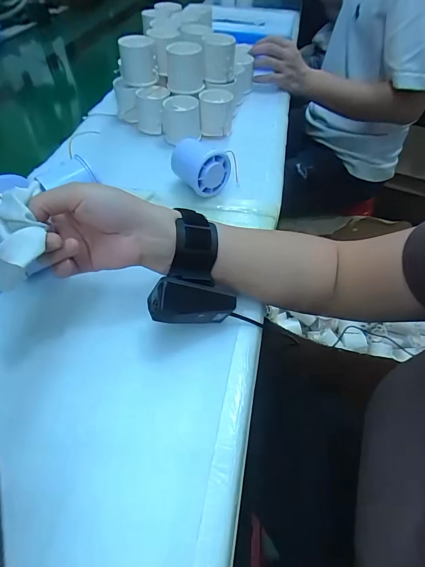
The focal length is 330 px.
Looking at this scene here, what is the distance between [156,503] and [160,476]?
1.5 cm

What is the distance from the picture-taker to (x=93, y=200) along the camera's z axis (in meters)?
0.233

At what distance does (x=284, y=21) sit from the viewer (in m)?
1.085

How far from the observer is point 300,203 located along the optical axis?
0.862 meters

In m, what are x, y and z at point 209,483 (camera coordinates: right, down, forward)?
(-0.002, 0.135, 0.219)

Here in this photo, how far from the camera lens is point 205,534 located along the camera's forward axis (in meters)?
0.201

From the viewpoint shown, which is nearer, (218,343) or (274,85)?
(218,343)

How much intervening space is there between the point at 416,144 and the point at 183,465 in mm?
1443

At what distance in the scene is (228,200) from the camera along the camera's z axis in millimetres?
407

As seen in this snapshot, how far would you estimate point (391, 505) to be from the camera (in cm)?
17.8

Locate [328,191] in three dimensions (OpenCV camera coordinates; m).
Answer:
(0.303, -0.239, 0.850)

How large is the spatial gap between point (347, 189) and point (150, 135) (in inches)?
22.27

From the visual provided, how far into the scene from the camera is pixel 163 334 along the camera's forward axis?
285 mm

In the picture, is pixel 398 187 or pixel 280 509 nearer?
pixel 280 509

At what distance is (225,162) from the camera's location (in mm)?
393

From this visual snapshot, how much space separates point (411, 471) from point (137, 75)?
22.80 inches

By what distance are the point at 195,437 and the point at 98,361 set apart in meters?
0.101

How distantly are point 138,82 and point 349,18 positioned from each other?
545 millimetres

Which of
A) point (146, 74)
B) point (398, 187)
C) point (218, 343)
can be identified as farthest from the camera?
point (398, 187)

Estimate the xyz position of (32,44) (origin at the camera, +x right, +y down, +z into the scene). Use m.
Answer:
(-0.507, -0.674, 0.917)

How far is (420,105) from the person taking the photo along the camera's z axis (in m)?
0.662

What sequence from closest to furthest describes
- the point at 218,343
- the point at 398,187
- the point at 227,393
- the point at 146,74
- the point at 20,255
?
the point at 20,255 < the point at 227,393 < the point at 218,343 < the point at 146,74 < the point at 398,187

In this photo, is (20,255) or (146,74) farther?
(146,74)
